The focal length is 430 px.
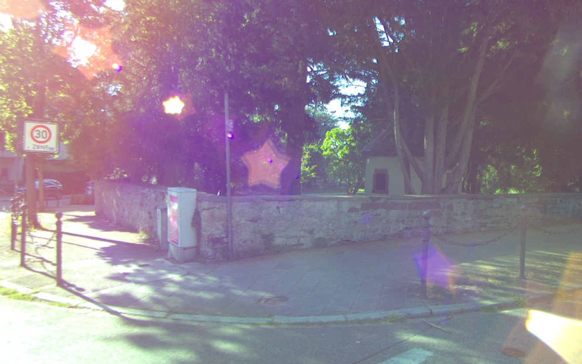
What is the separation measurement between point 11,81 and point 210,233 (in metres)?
7.62

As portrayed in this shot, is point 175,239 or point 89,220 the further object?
point 89,220

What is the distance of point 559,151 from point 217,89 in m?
15.0

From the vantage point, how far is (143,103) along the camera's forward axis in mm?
15902

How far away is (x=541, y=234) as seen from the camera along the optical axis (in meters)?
10.1

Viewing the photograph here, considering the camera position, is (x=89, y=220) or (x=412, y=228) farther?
(x=89, y=220)

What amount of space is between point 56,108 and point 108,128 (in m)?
1.85

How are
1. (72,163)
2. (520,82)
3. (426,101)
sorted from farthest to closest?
(72,163) → (520,82) → (426,101)

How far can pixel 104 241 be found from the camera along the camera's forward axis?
406 inches

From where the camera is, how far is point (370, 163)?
17.3 metres

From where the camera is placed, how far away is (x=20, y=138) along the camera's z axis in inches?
508

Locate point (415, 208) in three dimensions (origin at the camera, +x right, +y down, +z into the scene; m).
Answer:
(2.84, 0.57, 9.73)

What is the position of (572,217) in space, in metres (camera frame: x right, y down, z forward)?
(8.41, 1.01, 12.57)

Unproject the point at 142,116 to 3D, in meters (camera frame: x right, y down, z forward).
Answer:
(-4.88, -2.07, 14.57)

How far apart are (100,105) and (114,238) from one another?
7.07 metres

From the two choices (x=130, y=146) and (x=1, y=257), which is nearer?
(x=1, y=257)

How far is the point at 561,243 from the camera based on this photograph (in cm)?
887

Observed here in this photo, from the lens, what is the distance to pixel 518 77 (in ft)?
39.6

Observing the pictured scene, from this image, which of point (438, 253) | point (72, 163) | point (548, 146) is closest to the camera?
point (438, 253)

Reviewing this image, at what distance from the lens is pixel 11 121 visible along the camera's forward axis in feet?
43.7

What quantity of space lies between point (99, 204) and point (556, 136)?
18.0 meters

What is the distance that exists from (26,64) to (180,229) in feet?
24.3

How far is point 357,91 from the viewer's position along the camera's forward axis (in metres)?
13.8
